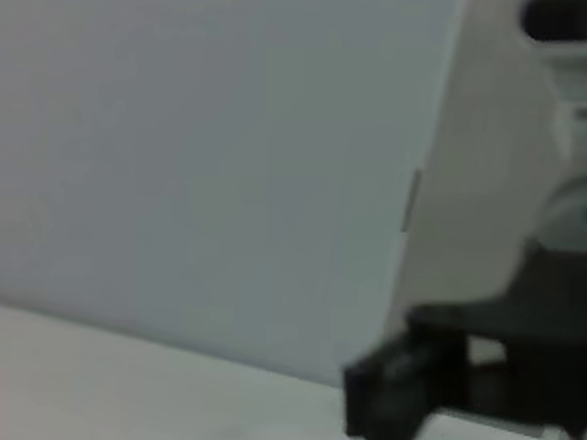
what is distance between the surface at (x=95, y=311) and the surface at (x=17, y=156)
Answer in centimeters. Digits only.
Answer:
11.5
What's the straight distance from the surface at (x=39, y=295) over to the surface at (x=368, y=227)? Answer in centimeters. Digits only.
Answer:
22.7
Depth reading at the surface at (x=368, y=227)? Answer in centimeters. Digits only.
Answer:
82.1
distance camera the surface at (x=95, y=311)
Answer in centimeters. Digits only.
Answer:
84.4
